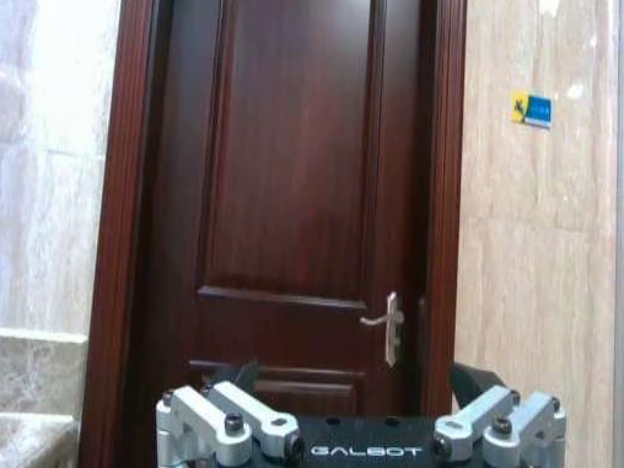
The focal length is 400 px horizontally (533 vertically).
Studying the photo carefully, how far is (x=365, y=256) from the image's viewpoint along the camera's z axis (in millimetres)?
1045

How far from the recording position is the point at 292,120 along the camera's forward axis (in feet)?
3.427

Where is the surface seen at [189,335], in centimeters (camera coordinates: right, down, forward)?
(-28.7, 18.0, 96.1)

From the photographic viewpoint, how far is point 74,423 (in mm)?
811

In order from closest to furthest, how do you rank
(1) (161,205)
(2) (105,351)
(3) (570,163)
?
(2) (105,351) → (1) (161,205) → (3) (570,163)

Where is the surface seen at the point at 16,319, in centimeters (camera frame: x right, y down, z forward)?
(-58.6, 12.8, 82.6)

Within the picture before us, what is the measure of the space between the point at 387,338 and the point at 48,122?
0.850 meters

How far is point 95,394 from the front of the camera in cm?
82.0

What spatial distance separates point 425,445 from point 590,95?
1.265 metres

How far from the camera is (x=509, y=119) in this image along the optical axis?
1.033 m

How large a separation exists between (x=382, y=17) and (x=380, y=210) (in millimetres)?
408

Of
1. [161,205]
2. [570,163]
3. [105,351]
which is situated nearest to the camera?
[105,351]

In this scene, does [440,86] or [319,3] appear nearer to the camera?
[440,86]

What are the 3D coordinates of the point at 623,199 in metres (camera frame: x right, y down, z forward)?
(0.867, -0.072, 1.058)

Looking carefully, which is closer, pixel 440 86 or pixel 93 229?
pixel 93 229

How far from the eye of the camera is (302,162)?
3.411ft

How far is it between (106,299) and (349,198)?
58.7cm

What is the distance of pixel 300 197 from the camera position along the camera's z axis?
1.031 m

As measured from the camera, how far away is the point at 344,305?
1.022 meters

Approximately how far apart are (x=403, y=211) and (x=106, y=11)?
30.95 inches

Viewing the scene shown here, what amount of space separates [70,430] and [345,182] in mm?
726

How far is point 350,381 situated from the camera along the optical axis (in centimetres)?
101.1

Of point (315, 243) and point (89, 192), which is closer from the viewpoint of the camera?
point (89, 192)
